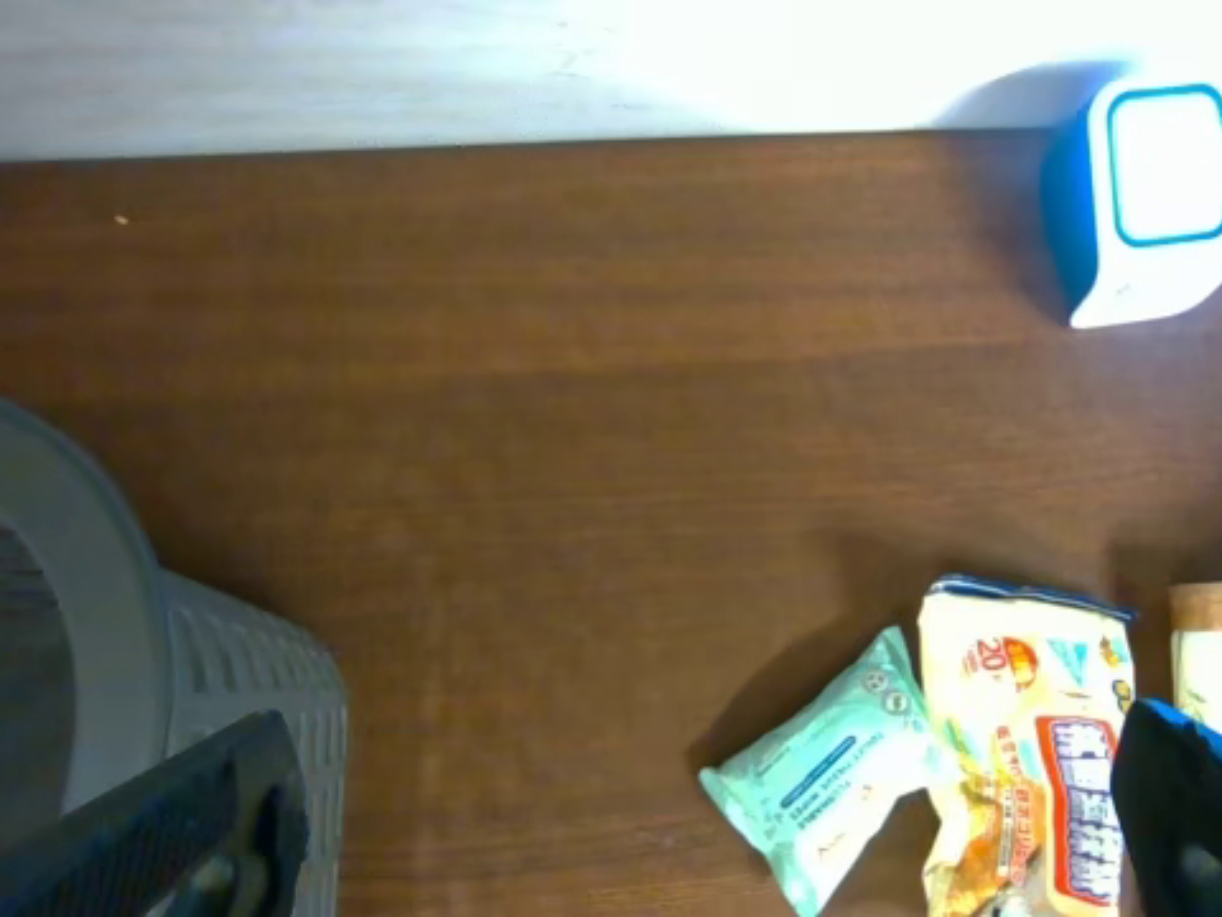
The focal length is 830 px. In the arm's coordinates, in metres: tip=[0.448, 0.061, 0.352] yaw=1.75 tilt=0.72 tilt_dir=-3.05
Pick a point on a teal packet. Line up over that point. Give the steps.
Teal packet: pixel (808, 788)
Where the gripper would land: (656, 695)
Offset right in the picture: about 0.077 m
Offset up in the picture: about -0.043 m
Picture right, in the arm's axes = (cos(yaw), sin(yaw)) = (cos(1.75), sin(1.75)) = (-0.178, 0.984)
Picture up, in the arm's axes = (-sin(yaw), cos(yaw)) = (-0.984, -0.178)
Move = offset right * picture right + offset up * picture up = 0.077 * (-0.178, 0.984) + (-0.043) * (-0.984, -0.178) = (0.029, 0.083) m
Target = tip + move = (0.448, 0.061) + (0.029, 0.083) = (0.477, 0.144) m
Length of the move = sqrt(0.029^2 + 0.083^2) = 0.088 m
Lined up to begin with (within 0.02 m)? 0.088 >= 0.02, so no
